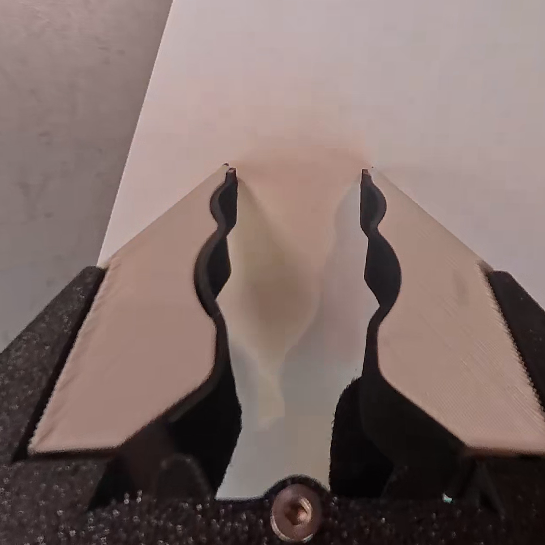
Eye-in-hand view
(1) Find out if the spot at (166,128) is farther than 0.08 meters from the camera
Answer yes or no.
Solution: yes
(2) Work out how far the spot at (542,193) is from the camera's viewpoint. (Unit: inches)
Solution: around 5.8 inches
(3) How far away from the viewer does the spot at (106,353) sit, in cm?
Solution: around 8.0 centimeters
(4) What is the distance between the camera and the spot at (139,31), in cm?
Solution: around 15.6 centimeters
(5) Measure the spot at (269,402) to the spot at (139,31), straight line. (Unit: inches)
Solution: around 5.3 inches
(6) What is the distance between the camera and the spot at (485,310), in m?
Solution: around 0.084 meters
